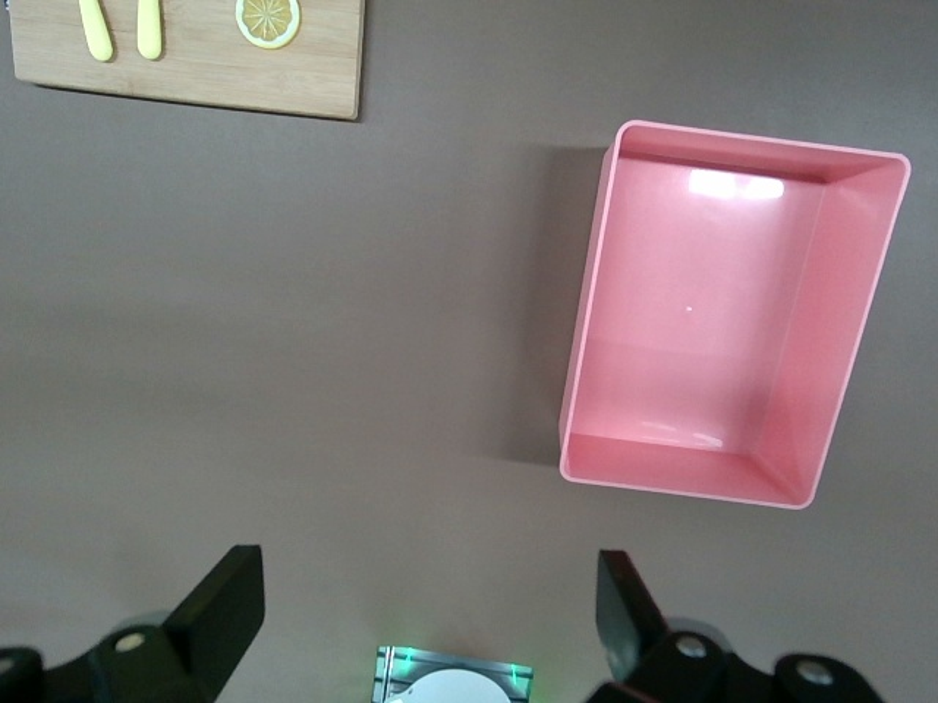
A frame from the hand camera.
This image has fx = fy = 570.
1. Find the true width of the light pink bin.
246mm
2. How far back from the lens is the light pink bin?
567mm
